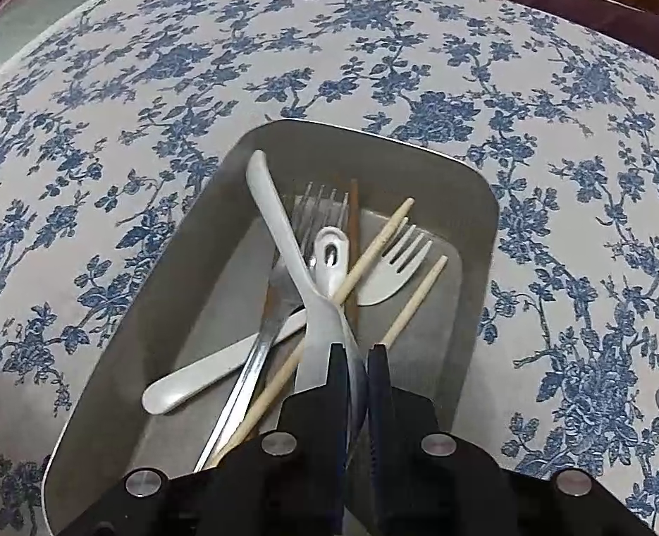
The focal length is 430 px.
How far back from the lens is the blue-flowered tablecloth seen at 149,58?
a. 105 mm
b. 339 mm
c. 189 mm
b
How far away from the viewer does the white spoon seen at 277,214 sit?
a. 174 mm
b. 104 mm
a
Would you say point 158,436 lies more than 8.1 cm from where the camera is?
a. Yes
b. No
a
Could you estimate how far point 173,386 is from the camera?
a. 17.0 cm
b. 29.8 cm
a
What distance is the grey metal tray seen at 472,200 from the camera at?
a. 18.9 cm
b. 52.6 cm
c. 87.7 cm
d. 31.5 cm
a
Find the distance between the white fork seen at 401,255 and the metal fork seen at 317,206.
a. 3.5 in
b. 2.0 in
b
